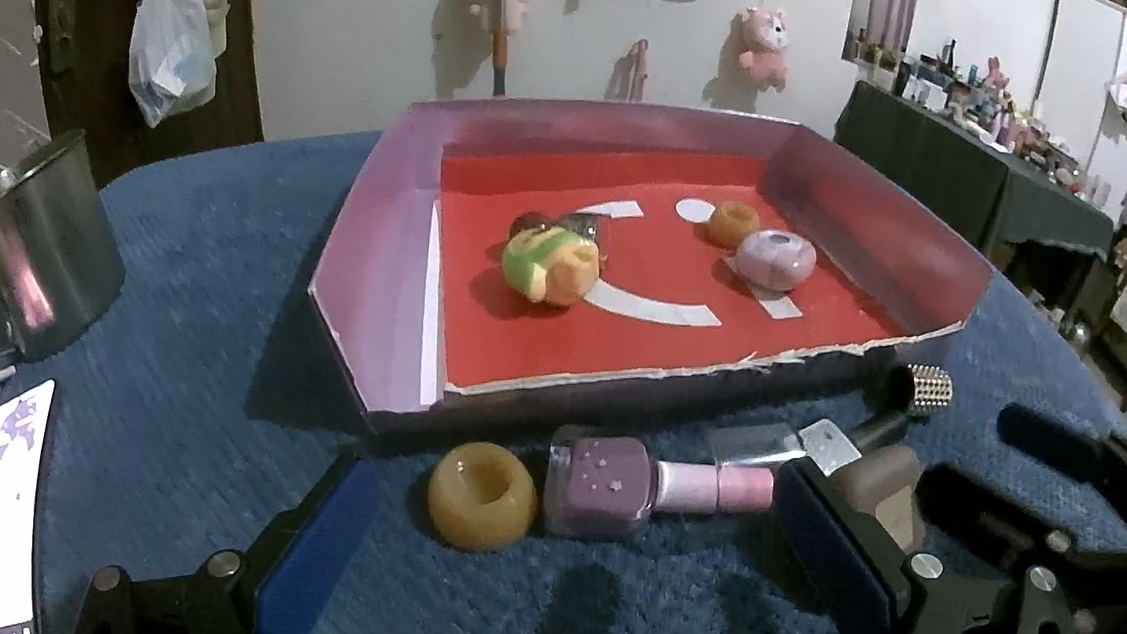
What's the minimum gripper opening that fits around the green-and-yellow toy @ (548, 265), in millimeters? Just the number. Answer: 46
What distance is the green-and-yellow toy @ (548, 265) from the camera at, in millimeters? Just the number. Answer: 220
